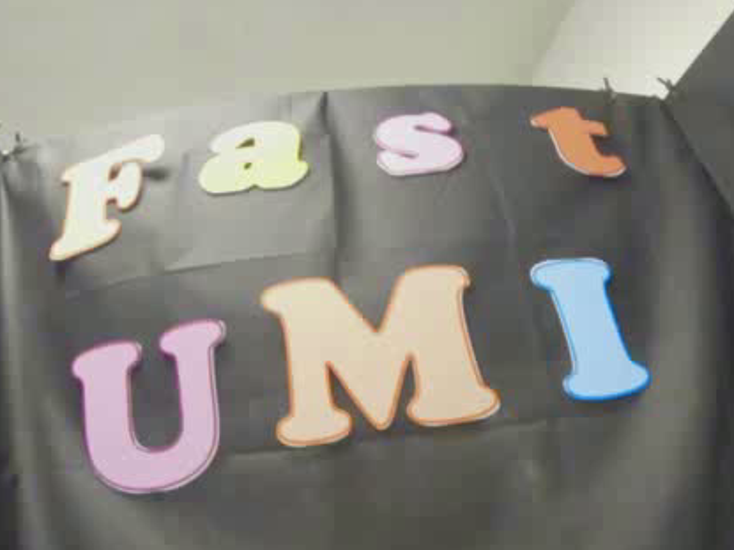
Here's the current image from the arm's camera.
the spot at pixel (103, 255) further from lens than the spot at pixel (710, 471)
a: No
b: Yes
b: Yes
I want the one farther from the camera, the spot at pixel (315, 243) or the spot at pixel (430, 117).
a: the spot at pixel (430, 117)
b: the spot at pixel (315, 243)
a: the spot at pixel (430, 117)
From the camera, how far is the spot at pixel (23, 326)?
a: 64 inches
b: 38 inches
b: 38 inches
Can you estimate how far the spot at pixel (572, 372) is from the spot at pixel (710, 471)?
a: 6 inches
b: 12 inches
b: 12 inches
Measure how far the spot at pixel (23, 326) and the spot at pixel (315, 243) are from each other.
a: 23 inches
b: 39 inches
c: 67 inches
a: 23 inches
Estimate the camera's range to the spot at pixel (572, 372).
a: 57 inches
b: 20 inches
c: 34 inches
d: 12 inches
c: 34 inches
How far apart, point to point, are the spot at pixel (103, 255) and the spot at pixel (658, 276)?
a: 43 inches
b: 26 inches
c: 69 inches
a: 43 inches
